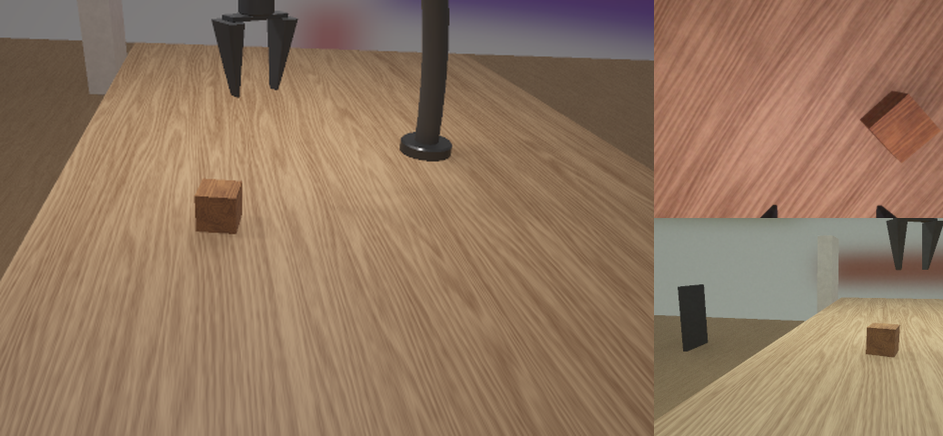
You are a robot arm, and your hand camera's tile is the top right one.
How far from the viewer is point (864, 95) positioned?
282 millimetres

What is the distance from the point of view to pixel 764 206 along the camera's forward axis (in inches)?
12.09

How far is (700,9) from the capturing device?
0.28 meters

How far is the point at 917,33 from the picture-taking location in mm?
270

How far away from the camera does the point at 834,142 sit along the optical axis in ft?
0.96

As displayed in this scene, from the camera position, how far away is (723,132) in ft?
0.97

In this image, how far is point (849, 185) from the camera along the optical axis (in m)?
0.30

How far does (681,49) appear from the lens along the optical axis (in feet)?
0.94
